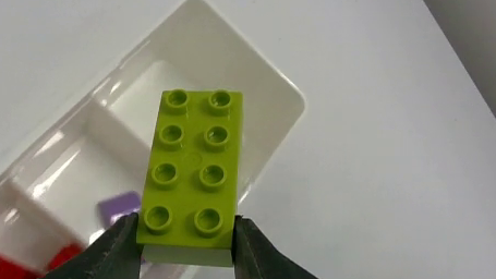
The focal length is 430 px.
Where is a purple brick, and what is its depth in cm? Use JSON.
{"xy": [126, 203], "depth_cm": 35.6}
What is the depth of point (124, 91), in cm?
40.0
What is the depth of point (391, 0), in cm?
59.6
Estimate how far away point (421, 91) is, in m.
0.572
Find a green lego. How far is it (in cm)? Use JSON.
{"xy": [189, 195], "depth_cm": 13.8}
